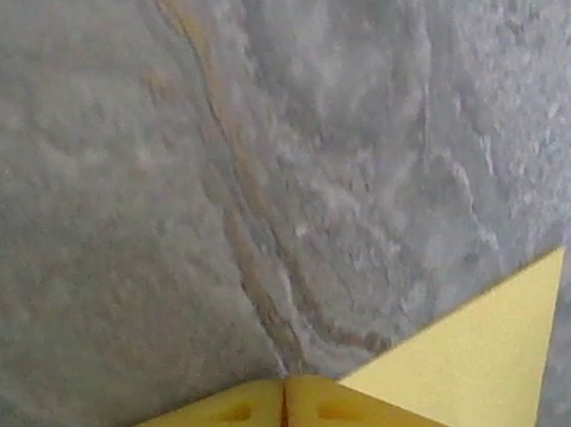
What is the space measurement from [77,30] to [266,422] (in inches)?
1.82

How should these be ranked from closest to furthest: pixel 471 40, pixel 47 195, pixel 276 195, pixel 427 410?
pixel 47 195 < pixel 276 195 < pixel 471 40 < pixel 427 410

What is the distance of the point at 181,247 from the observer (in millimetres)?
76

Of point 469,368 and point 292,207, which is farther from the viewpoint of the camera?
point 469,368

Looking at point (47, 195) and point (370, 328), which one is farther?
point (370, 328)

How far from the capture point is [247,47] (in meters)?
0.074

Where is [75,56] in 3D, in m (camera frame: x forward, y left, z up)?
(0.060, 0.019, 0.014)

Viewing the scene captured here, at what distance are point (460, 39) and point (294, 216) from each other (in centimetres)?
4.0

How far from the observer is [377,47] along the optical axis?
0.089 metres

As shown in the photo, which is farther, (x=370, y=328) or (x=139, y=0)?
(x=370, y=328)

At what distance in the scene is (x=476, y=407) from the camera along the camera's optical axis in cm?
14.7

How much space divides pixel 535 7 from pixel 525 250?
0.051 m

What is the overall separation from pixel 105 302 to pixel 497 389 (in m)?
0.108

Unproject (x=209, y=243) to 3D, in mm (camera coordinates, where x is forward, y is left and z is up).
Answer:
(79, 9, -3)

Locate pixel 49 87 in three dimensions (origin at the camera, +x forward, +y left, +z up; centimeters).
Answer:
(5.9, 2.1, 1.1)

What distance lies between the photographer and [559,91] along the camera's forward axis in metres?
0.131

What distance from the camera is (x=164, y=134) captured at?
6.9cm

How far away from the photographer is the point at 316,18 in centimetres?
7.9

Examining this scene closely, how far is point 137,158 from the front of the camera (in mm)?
68

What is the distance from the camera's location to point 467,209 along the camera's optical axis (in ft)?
0.391

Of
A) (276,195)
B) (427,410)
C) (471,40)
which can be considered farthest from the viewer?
(427,410)
